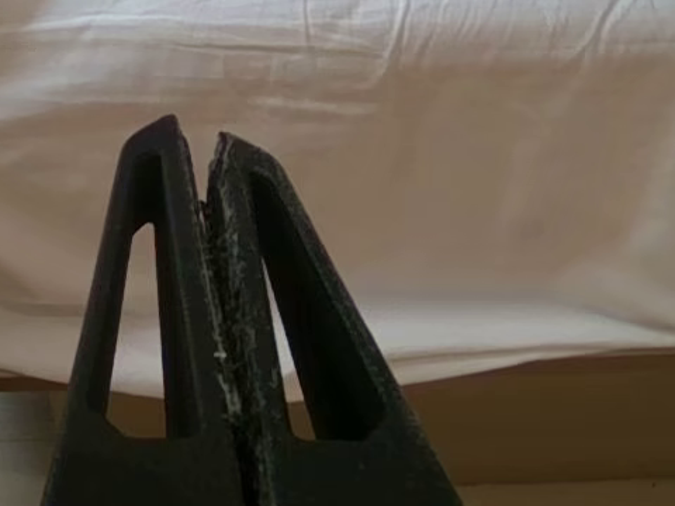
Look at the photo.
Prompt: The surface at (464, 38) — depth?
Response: Somewhere near 48.3 cm.

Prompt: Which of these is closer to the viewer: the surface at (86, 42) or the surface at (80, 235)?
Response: The surface at (86, 42) is in front.

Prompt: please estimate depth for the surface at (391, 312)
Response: Depth: 59.5 cm.

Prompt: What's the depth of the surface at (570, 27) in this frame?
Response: I'd say 49.5 cm.

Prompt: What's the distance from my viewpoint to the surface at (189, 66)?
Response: 46.3 cm or so.

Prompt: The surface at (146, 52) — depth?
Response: About 45.7 cm from the camera.

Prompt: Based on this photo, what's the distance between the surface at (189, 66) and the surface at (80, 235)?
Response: I get 12.8 cm.

